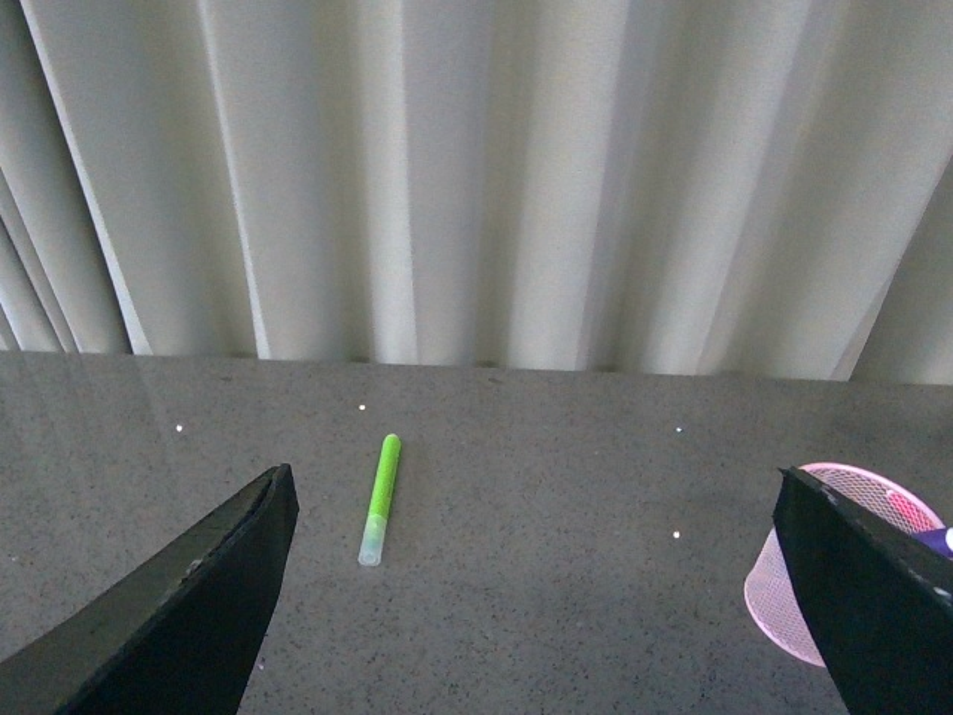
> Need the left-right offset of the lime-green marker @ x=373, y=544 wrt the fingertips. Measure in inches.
Probably 3.3 inches left.
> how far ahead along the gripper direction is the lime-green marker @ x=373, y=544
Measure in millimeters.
Looks like 232 millimeters.
